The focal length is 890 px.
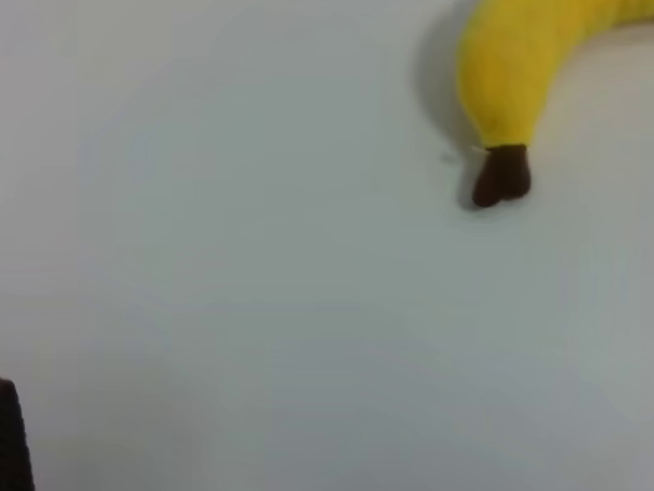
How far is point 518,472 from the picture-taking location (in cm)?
35.1

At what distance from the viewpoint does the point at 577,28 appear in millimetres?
385

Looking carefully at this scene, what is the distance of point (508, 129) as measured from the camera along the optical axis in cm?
37.8

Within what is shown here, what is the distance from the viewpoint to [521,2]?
1.229 feet

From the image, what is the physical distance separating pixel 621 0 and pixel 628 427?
0.182m

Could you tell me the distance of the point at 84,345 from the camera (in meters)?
0.399

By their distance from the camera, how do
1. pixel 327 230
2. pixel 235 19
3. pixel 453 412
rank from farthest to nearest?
pixel 235 19 → pixel 327 230 → pixel 453 412

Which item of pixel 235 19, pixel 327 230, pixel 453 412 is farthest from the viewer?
pixel 235 19

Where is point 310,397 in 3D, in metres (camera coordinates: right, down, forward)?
(-0.007, 0.064, 0.375)

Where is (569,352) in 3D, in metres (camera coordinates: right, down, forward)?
(0.099, 0.044, 0.364)

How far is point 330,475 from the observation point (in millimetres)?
363

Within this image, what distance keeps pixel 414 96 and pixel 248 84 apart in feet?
0.266

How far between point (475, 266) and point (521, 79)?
0.081 metres

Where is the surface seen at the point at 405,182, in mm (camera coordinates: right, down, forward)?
(35, -29, 403)

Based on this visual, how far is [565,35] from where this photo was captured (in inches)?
15.04

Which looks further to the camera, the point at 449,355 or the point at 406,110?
the point at 406,110

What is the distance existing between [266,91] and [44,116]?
0.360 feet

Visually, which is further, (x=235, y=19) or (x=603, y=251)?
(x=235, y=19)

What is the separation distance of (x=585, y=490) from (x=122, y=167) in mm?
250

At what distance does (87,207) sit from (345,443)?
0.164m

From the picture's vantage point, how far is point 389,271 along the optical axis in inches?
15.29

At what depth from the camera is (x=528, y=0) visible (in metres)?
0.375
